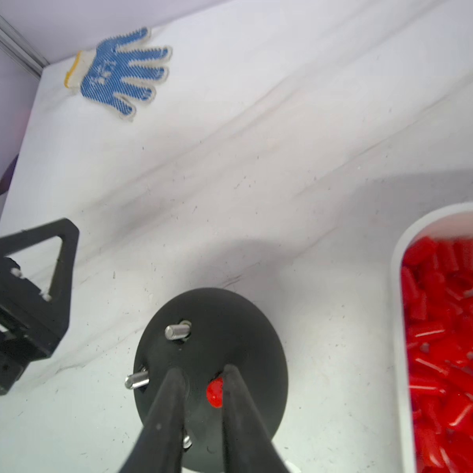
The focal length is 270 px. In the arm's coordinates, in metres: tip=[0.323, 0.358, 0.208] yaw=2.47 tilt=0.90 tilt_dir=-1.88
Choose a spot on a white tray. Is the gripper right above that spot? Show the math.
White tray: at (399, 263)
Spot straight below the gripper: (256, 364)
Offset right in the image ≈ 0.094 m
Offset up in the image ≈ 0.059 m
Image right, in the arm's axes = (cos(yaw), sin(yaw)) = (cos(2.47), sin(2.47)) = (-0.783, 0.622)
Image up, in the arm's axes = (-sin(yaw), cos(yaw)) = (-0.622, -0.783)
Move = offset right × image right + offset up × image up = 0.094 × (-0.783, 0.622) + 0.059 × (-0.622, -0.783) = (-0.110, 0.012) m
New position = tip + move = (0.323, 0.358) + (-0.110, 0.012) = (0.213, 0.370) m
Distance to move = √((-0.110)² + 0.012²) = 0.111 m
Lined up (within 0.02 m)? 0.111 ≥ 0.02, so no
